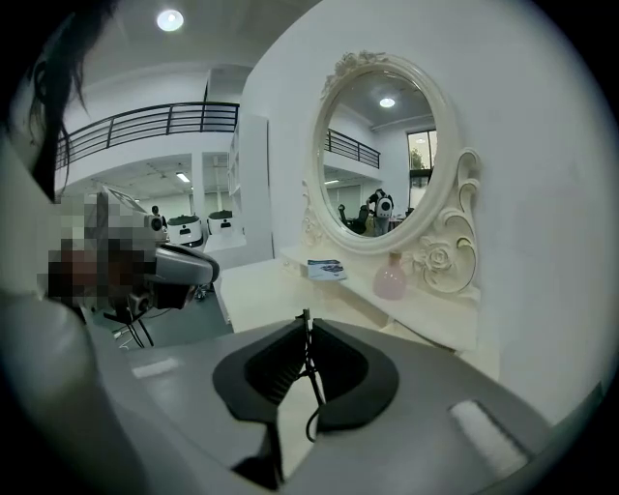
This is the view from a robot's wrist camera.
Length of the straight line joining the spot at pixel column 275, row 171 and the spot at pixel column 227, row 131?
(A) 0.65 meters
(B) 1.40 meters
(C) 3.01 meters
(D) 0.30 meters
(C) 3.01 meters
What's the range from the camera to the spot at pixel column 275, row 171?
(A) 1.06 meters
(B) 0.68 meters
(A) 1.06 meters
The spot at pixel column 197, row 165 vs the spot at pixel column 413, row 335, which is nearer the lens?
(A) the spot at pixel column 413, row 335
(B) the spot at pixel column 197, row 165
(A) the spot at pixel column 413, row 335
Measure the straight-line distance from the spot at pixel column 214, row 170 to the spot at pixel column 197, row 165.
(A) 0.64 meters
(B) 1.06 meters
(B) 1.06 meters
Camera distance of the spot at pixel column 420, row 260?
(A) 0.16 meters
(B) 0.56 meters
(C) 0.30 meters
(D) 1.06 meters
(C) 0.30 meters
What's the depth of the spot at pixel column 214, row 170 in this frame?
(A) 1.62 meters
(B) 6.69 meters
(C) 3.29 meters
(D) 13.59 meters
(C) 3.29 meters
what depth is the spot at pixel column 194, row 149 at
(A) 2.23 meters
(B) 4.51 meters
(A) 2.23 meters
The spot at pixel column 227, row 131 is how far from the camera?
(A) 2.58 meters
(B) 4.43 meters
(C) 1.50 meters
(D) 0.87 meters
(A) 2.58 meters
